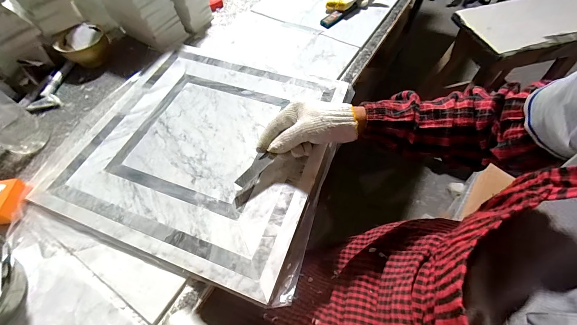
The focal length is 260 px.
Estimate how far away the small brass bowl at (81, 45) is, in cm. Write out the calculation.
Opposite edges: (64, 31), (105, 61)
Actual span ~ 11.1 cm
Span in the image = sqrt((105 - 64)**2 + (61 - 31)**2) = 51 px
Depth = focal length * actual span / span in the image = 260 * 11.1 / 51 = 56.6 cm
